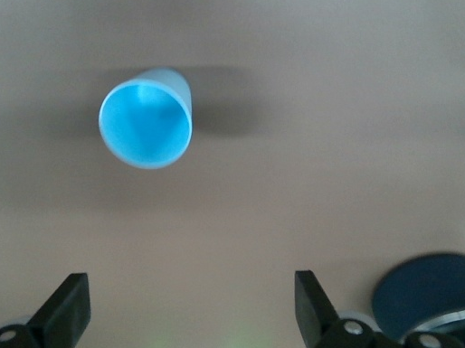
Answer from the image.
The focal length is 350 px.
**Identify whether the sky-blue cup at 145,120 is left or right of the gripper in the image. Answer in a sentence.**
With respect to the fingers, the sky-blue cup at 145,120 is located on the left.

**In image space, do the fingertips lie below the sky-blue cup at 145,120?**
Yes.

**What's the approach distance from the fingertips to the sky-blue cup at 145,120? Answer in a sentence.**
Counting only the direction the gripper points, the sky-blue cup at 145,120 is ahead of the jaw tips by 8.4 inches.

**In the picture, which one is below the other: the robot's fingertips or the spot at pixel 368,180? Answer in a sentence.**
In the picture, the robot's fingertips are below the spot at pixel 368,180.

